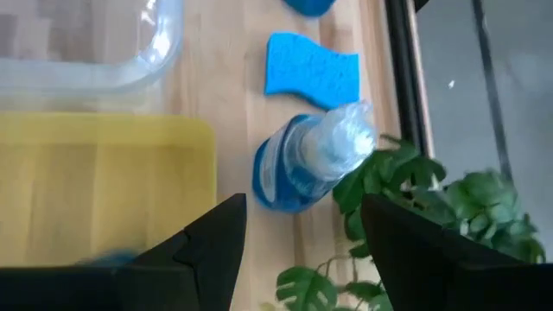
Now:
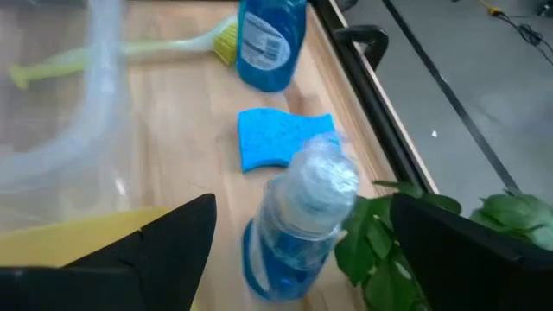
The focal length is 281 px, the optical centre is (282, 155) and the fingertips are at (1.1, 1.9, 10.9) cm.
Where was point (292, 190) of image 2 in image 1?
[321, 141]
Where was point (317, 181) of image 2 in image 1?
[344, 142]
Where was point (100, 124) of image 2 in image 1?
[167, 52]
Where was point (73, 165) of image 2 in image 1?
[139, 83]
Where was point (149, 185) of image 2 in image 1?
[177, 87]
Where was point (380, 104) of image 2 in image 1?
[409, 54]
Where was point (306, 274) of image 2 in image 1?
[309, 199]
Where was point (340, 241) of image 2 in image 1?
[341, 180]
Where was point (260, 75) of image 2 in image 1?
out of view
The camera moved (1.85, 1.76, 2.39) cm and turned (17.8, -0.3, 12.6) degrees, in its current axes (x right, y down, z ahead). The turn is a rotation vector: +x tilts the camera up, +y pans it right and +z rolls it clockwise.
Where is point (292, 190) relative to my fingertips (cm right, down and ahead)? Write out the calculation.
In image 1: (321, 141)
Lens distortion: small
Corrected for the turn = (321, 141) rotated by (-17.8, 0.3, -12.6) degrees = (329, 221)
Parallax in x = 329 − 292 = 37 px
Pixels from centre = 329 − 282 = 47 px
Depth = (focal length × move right − pixels from centre × move ahead) / parallax = (281 × 1.85 − 47 × 2.39) / 37 = (519.85 − 112.33) / 37 = 407.52 / 37 = 11.0 cm
Right of the camera = (x − centre x) × depth / focal length = (292 − 282) × 11.0 / 281 = 0.4 cm
Down from the camera = (y − centre y) × depth / focal length = (190 − 155) × 11.0 / 281 = 1.4 cm
Offset = (right, down, depth) − fingertips = (0.4, 1.4, 11.0) − (1.1, 1.9, 10.9) = (-0.7, -0.5, 0.1) cm
Is that point where the fingertips would close? yes
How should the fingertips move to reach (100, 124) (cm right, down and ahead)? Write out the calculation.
In image 1: (167, 52)
Lens distortion: small
Corrected for the turn = (167, 52) rotated by (-17.8, 0.3, -12.6) degrees = (165, 168)
Parallax in x = 165 − 100 = 65 px
Pixels from centre = 165 − 282 = -117 px
Depth = (focal length × move right − pixels from centre × move ahead) / parallax = (281 × 1.85 − (-117) × 2.39) / 65 = (519.85 − (-279.63)) / 65 = 799.48 / 65 = 12.3 cm
Right of the camera = (x − centre x) × depth / focal length = (100 − 282) × 12.3 / 281 = -8.0 cm
Down from the camera = (y − centre y) × depth / focal length = (124 − 155) × 12.3 / 281 = -1.4 cm
Offset = (right, down, depth) − fingertips = (-8.0, -1.4, 12.3) − (1.1, 1.9, 10.9) = (-9.1, -3.3, 1.4) cm
Is that point where the fingertips would close? no
